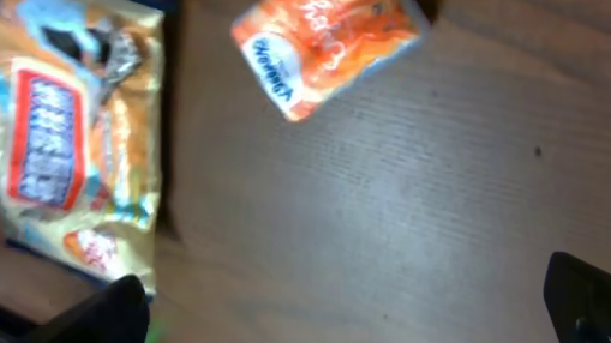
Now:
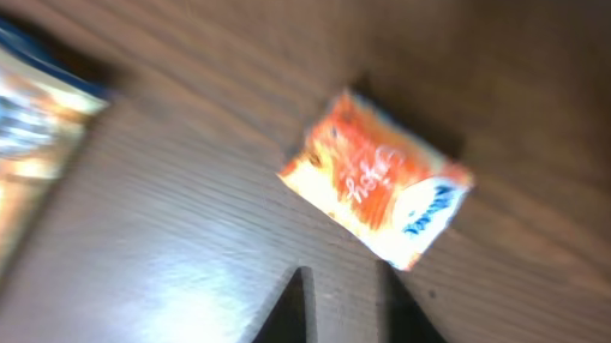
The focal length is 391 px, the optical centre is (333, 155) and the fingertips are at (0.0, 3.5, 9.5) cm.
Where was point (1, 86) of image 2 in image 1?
[90, 20]
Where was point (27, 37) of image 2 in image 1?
out of view
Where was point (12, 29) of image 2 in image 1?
out of view
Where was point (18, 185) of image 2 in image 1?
[135, 98]
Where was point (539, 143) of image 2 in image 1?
out of view
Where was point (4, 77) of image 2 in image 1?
[87, 10]
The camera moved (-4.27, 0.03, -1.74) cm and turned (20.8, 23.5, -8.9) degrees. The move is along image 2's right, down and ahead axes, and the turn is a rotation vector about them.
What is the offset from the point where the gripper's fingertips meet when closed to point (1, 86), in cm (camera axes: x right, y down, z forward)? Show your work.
Same point in image 1: (90, 20)
Lens distortion: small
With the camera's turn undone = (90, 20) rotated by (-20.8, -23.5, 8.9) degrees = (-158, 81)
Shift in x = -158 - 1 = -159 px
Pixels from centre = -158 - 333 = -491 px
Depth = (focal length × move right - pixels from centre × move ahead) / shift = (391 × (-4.27) - (-491) × (-1.74)) / (-159) = (-1669.57 - 854.34) / (-159) = -2523.91 / (-159) = 15.9 cm
Right of the camera ≈ -13.7 cm
Down from the camera ≈ -2.8 cm
Offset = (right, down, depth) - fingertips = (-13.7, -2.8, 15.9) - (0.0, 3.5, 9.5) = (-13.7, -6.3, 6.4) cm
Would the fingertips close on that exact spot? no
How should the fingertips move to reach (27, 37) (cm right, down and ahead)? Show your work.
Same point in image 1: out of view, so can't triangulate
Depth by eye ≈ 18.0 cm
Right of the camera ≈ -14.3 cm
Down from the camera ≈ -5.5 cm
Offset = (right, down, depth) - fingertips = (-14.3, -5.5, 18.0) - (0.0, 3.5, 9.5) = (-14.3, -9.0, 8.5) cm
Would the fingertips close on that exact spot? no
